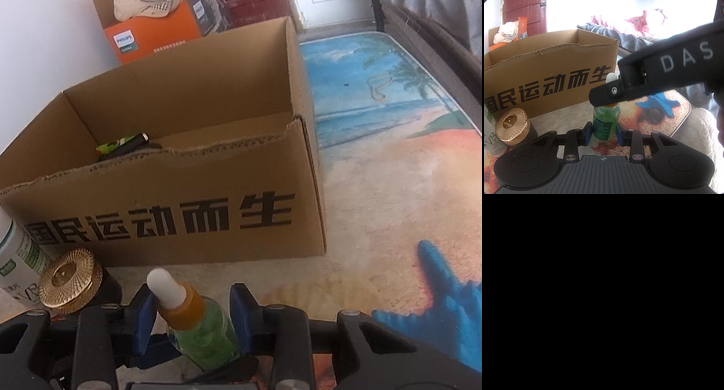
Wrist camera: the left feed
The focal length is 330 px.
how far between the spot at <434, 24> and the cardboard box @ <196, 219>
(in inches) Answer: 22.4 inches
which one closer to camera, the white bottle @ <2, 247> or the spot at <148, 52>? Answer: The white bottle @ <2, 247>
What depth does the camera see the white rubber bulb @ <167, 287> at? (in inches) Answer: 4.7 inches
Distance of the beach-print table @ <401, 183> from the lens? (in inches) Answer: 10.1 inches
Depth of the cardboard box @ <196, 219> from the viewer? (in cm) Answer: 21.5 centimeters
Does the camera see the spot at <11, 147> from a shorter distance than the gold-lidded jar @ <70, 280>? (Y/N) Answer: N
